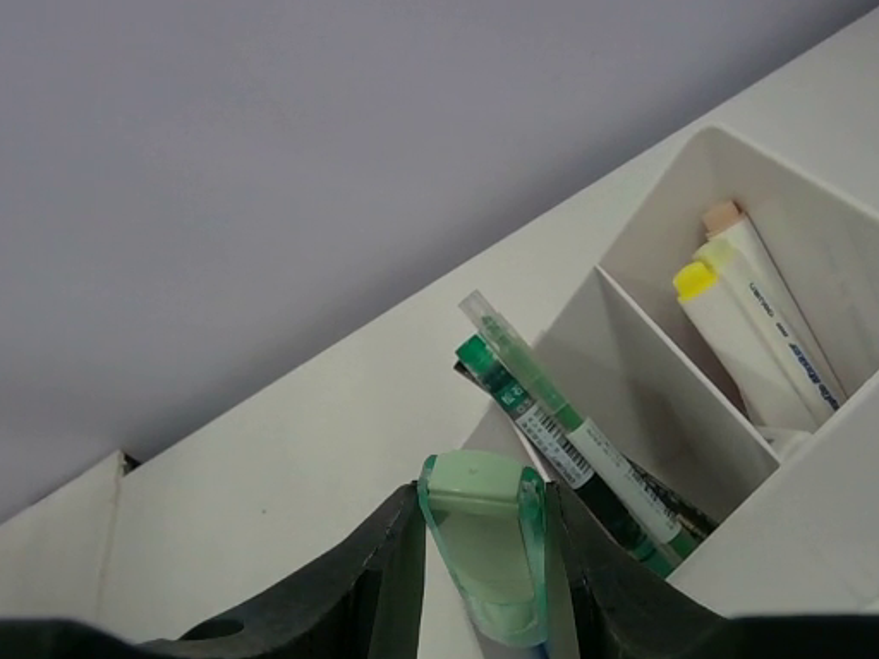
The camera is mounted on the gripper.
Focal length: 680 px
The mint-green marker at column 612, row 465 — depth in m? 0.213
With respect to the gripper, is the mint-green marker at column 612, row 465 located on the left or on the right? right
